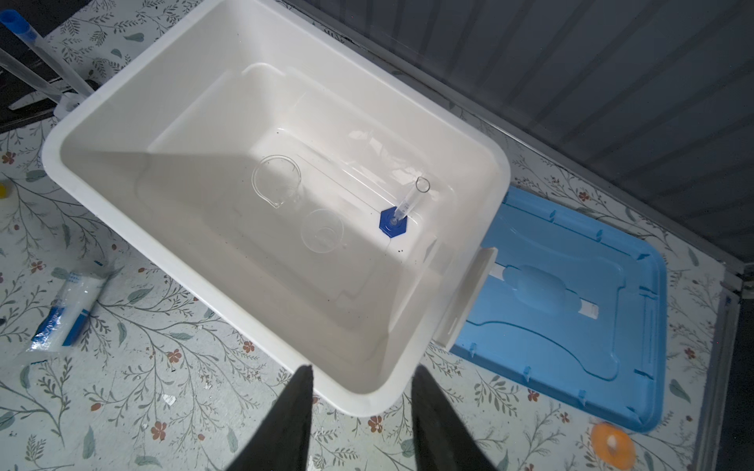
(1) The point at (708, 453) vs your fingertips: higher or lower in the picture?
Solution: lower
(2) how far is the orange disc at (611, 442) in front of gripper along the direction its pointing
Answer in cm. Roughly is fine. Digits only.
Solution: 11
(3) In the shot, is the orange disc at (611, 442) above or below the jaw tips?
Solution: below
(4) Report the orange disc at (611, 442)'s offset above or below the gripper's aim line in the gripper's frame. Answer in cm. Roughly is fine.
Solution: down 28
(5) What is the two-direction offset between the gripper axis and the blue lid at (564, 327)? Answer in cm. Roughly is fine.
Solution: right 28, then down 19
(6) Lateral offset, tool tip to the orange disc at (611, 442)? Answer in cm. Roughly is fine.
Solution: right 31
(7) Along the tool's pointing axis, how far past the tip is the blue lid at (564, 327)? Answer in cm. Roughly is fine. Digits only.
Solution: 20
